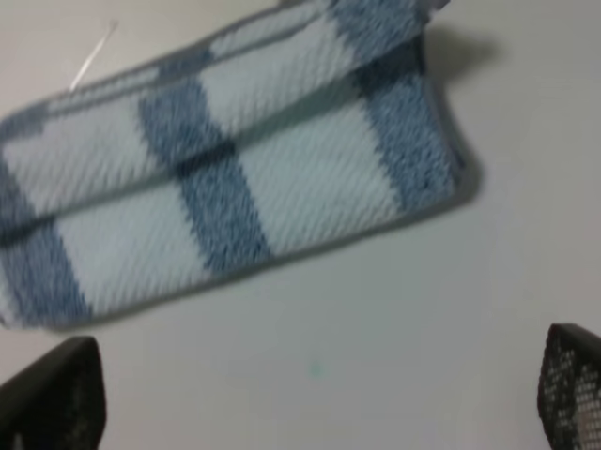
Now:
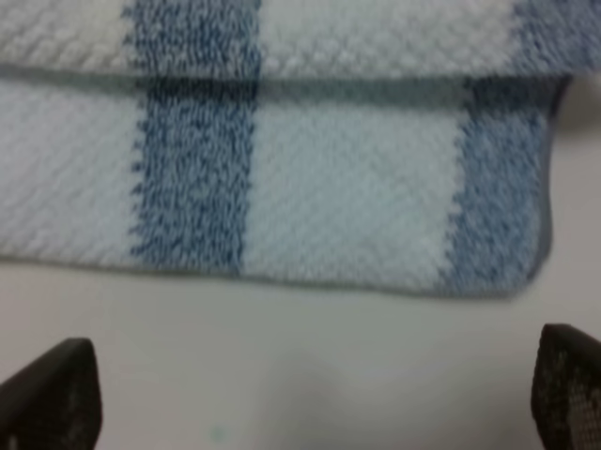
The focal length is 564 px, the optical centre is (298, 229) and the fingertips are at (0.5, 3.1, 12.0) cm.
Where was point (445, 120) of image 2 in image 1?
[351, 109]
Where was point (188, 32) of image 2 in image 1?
[175, 134]
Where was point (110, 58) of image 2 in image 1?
[145, 166]
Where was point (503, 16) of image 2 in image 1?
[333, 39]
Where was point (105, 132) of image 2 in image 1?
[164, 208]
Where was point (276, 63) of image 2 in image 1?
[227, 126]
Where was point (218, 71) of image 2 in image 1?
[201, 146]
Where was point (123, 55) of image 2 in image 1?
[150, 161]
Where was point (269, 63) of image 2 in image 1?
[223, 128]
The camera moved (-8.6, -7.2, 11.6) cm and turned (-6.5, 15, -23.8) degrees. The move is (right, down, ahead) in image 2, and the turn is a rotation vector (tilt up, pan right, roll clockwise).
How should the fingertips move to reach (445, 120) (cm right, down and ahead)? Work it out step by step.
Match in image 1: (351, 109)
Lens distortion: small
With the camera's turn undone = (351, 109) rotated by (6.5, -15, 23.8) degrees = (265, 44)
Disparity in x = 265 − 445 = -180 px
Pixels from centre = 265 − 298 = -33 px
Depth = (focal length × move right − pixels from centre × move ahead) ÷ disparity = (564 × (-8.6) − (-33) × 11.6) ÷ (-180) = (-4850.4 − (-382.8)) ÷ (-180) = -4467.6 ÷ (-180) = 24.8 cm
Right of the camera = (x − centre x) × depth ÷ focal length = (445 − 298) × 24.8 ÷ 564 = 6.5 cm
Down from the camera = (y − centre y) × depth ÷ focal length = (120 − 229) × 24.8 ÷ 564 = -4.8 cm
From the fingertips = (right, down, depth) − fingertips = (6.5, -4.8, 24.8) − (0.5, 3.1, 12.0) = (6.0, -7.9, 12.8) cm
Between the fingers? no
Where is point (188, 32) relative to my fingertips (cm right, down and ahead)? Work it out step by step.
Match in image 1: (175, 134)
Lens distortion: small
With the camera's turn undone = (175, 134) rotated by (6.5, -15, 23.8) degrees = (76, -23)
Disparity in x = 76 − 188 = -112 px
Pixels from centre = 76 − 298 = -222 px
Depth = (focal length × move right − pixels from centre × move ahead) ÷ disparity = (564 × (-8.6) − (-222) × 11.6) ÷ (-112) = (-4850.4 − (-2575.2)) ÷ (-112) = -2275.2 ÷ (-112) = 20.3 cm
Right of the camera = (x − centre x) × depth ÷ focal length = (188 − 298) × 20.3 ÷ 564 = -4.0 cm
Down from the camera = (y − centre y) × depth ÷ focal length = (32 − 229) × 20.3 ÷ 564 = -7.1 cm
From the fingertips = (right, down, depth) − fingertips = (-4.0, -7.1, 20.3) − (0.5, 3.1, 12.0) = (-4.5, -10.2, 8.3) cm
Between the fingers? no
